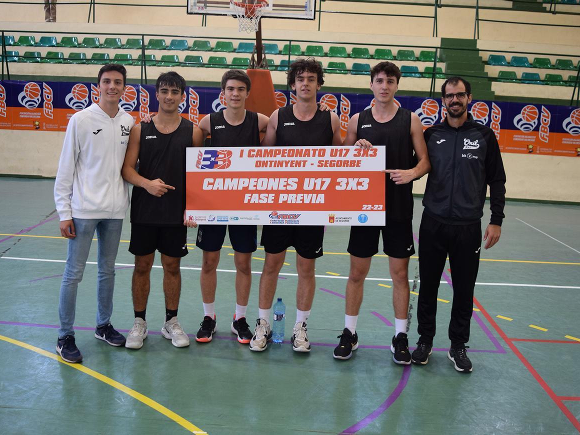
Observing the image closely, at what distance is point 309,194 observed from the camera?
4.38 meters

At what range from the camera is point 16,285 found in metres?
5.75

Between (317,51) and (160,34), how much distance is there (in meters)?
4.84

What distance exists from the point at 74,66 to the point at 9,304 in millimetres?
12291

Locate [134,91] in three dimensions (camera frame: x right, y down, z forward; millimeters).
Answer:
(-4110, -3329, 13695)

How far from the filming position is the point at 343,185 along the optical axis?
14.3 feet

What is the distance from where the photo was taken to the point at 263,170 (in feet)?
14.4

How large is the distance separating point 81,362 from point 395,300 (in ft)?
8.58

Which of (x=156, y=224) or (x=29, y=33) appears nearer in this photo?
(x=156, y=224)

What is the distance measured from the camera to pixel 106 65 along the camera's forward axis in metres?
4.13

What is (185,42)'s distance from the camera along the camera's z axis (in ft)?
54.8

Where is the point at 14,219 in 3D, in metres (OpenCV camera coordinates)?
(-4.86, 0.04, 9.11)

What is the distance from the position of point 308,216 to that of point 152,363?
5.69 feet

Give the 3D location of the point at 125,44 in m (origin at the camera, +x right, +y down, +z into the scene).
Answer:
(-5.39, -5.69, 16.99)

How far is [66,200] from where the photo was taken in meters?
4.08

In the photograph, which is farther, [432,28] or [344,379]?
[432,28]

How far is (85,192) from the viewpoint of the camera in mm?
4079

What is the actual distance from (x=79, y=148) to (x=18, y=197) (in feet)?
27.6

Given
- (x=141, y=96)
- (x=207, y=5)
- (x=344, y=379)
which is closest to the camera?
(x=344, y=379)

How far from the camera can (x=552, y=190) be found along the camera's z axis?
559 inches

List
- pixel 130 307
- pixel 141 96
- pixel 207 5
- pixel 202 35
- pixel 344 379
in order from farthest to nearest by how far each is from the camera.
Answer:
pixel 202 35
pixel 141 96
pixel 207 5
pixel 130 307
pixel 344 379

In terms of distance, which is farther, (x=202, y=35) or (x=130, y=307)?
(x=202, y=35)

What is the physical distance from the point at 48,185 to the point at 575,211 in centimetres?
1341
